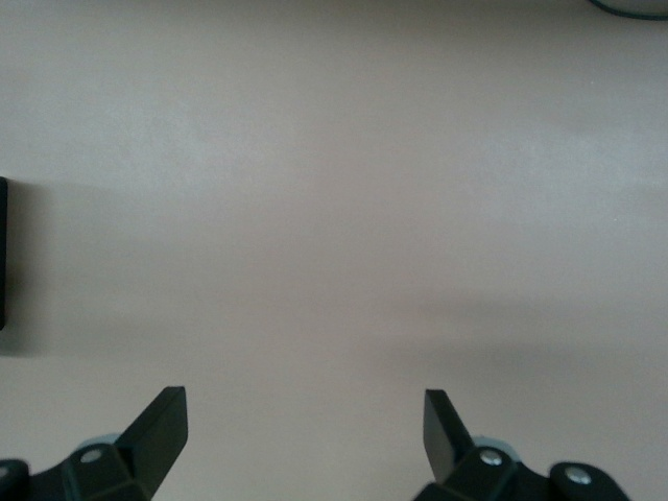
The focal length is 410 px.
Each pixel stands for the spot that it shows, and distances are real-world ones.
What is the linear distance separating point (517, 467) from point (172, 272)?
55.2 cm

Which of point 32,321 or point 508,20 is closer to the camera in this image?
point 508,20

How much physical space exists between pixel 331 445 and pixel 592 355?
16.15 inches

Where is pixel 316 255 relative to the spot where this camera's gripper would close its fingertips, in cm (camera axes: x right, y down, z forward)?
(-1.7, -5.5, 41.0)

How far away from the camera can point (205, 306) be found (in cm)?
58.1

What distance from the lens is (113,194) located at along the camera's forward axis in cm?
56.4

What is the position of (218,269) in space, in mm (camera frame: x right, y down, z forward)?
(-168, 25, 576)

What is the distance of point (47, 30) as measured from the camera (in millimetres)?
540

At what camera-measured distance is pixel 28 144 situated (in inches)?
21.88

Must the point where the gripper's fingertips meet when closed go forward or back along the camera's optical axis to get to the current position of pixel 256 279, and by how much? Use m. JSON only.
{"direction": "forward", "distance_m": 0.414}

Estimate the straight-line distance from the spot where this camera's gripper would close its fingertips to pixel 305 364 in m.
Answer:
0.441

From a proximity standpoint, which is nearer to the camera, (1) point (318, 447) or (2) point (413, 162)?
(2) point (413, 162)

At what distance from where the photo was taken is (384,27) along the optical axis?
1.776 ft

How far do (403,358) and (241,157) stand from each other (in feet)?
1.211

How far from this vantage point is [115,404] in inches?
23.49

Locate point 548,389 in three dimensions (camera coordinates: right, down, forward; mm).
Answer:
(316, 205, 597)

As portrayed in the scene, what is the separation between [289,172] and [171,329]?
0.931ft

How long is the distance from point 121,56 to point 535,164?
1.933ft

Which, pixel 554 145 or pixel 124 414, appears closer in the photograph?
pixel 554 145

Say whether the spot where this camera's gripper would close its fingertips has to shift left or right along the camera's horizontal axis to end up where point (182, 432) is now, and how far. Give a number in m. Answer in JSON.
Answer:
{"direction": "left", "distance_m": 0.046}

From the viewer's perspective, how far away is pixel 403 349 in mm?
589

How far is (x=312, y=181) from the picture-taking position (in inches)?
22.17

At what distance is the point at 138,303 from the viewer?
58.1 cm

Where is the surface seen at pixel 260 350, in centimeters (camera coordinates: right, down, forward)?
(-11.1, 14.3, 58.9)

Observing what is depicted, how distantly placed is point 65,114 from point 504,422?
0.770 metres
